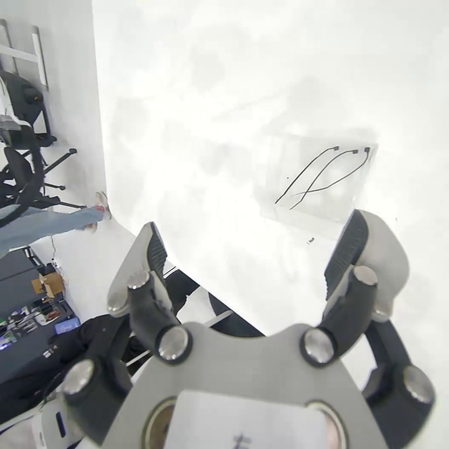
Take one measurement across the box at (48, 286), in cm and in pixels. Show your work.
True size ≈ 37.3 cm
Opposite edges: (46, 275), (50, 297)
Size in the image = sqrt((50 - 46)^2 + (297 - 275)^2) = 22 px
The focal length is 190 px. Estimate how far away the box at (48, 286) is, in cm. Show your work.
Distance from the camera = focal length * true size / size in the image = 190 * 37.3 / 22 = 322.1 cm
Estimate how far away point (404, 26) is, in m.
0.152
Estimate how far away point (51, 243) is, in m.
3.045
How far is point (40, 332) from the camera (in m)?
3.176
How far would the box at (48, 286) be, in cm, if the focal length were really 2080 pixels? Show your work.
Distance from the camera = focal length * true size / size in the image = 2080 * 37.3 / 22 = 3526.5 cm
